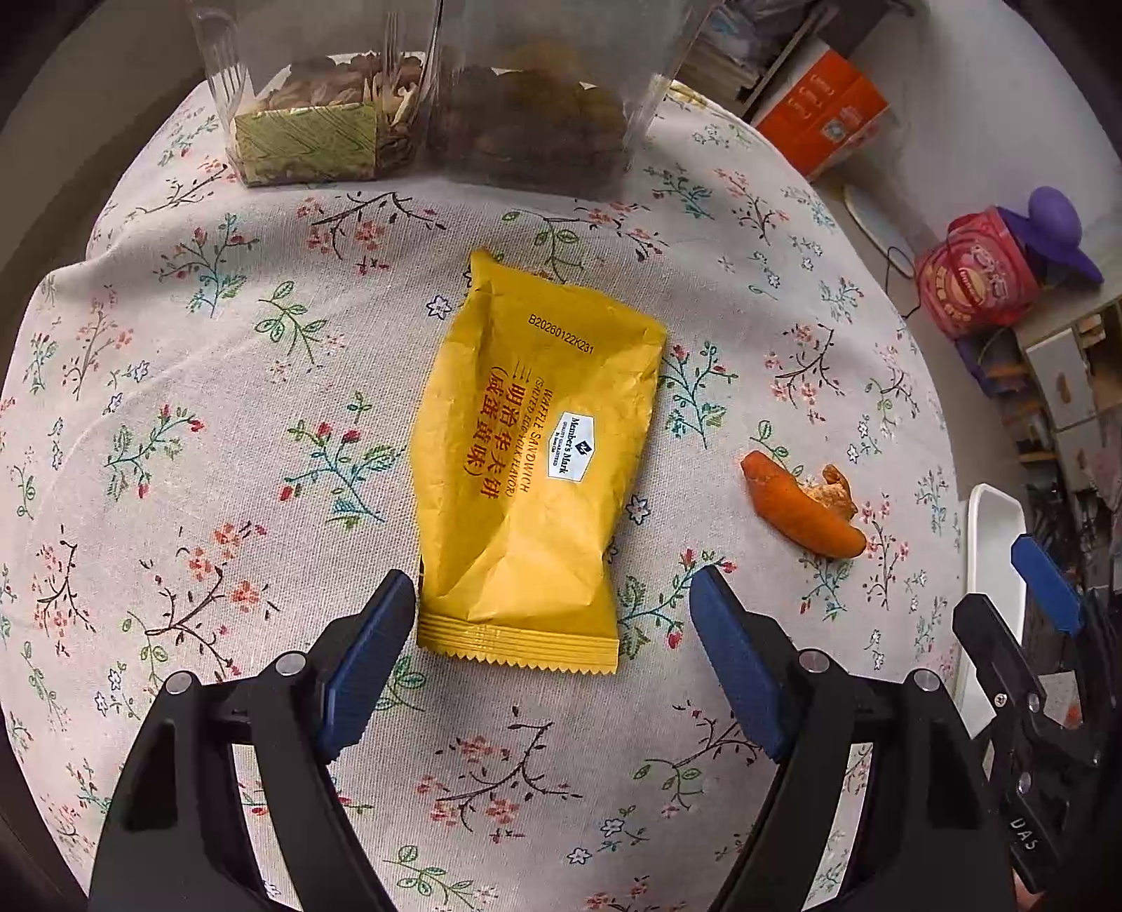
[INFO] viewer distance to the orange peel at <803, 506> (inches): 5.6
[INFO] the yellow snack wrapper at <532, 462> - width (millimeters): 68
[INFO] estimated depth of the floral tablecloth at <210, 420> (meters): 0.114
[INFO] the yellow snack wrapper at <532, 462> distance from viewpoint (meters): 0.128
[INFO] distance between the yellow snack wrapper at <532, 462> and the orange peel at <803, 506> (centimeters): 10.2
